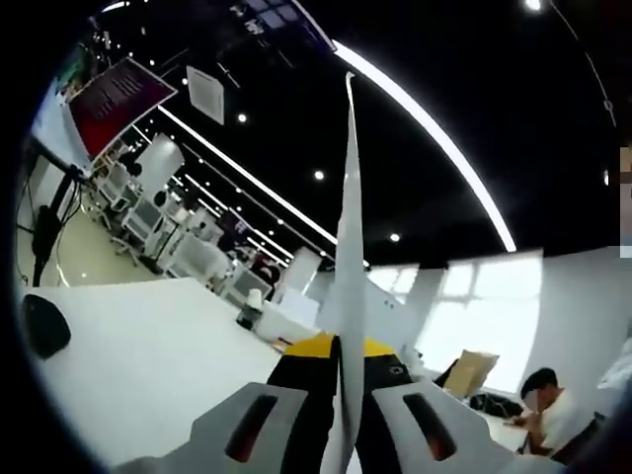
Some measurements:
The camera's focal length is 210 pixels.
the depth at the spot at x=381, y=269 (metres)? 4.817 metres
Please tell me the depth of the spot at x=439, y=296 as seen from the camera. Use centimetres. 287.5 centimetres
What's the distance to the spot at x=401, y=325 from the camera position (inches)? 59.3 inches
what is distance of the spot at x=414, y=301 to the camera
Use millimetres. 3253 millimetres
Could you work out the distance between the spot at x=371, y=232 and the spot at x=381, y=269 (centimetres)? 123.1 centimetres
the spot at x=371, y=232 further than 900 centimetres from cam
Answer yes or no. No
